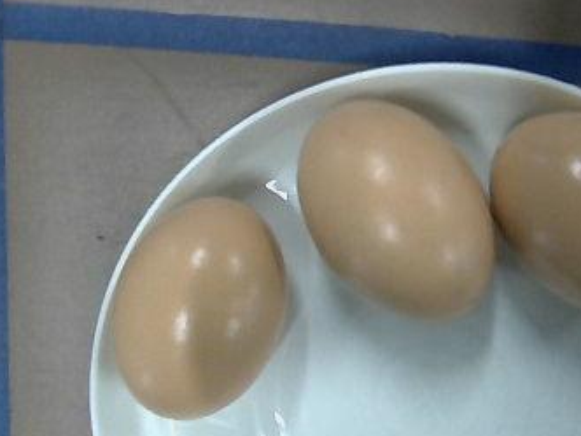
[request] How far apart are the point at (245,225) and the point at (527,260) in real space, point to point? Tell me briefly.
[reply] About 2.9 inches.
[request] How far apart are the point at (387,225) and the point at (443,288) in real space, point to point? Tell me briefly.
[reply] About 0.8 inches.
[request] How far apart are the point at (501,72) and the point at (413,23) in real space, point to point? Tell me briefly.
[reply] About 1.3 inches.
[request] Depth estimate for the point at (527,260), please. Tell me briefly.
[reply] 8.0 inches or so.
